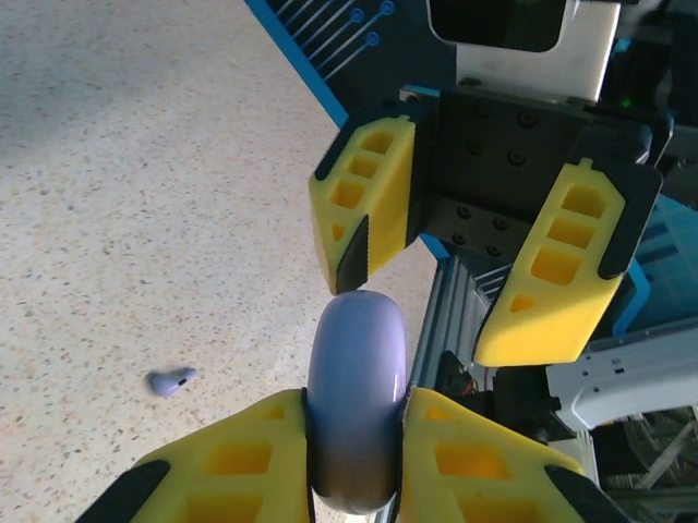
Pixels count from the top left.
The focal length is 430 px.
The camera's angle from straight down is 55 deg.
